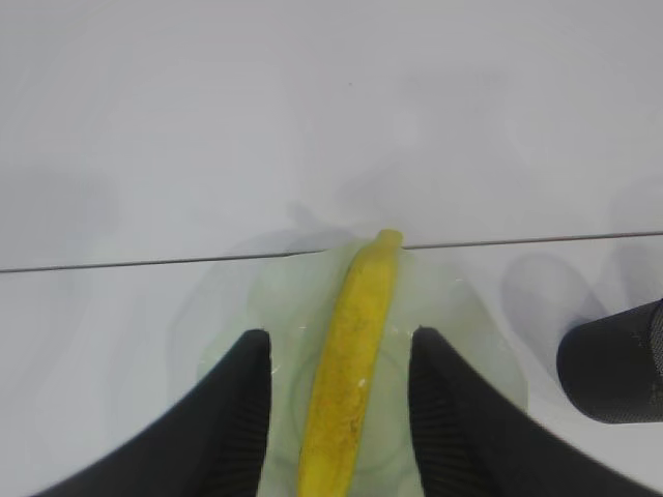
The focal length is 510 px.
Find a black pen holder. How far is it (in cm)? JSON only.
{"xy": [616, 362], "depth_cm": 34.6}
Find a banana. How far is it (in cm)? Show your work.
Pixel: (352, 383)
Endpoints: (321, 358), (374, 369)
Span in the image = √((374 - 321)² + (369 - 358)²) = 54 px
Physical span ≈ 3.7 cm
Depth = focal length · physical span / span in the image = 510 · 3.7 / 54 = 34.9 cm
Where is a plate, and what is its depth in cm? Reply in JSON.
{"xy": [456, 331], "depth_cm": 38.2}
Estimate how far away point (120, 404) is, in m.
0.347
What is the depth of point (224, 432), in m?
0.078
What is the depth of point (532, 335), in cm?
41.8
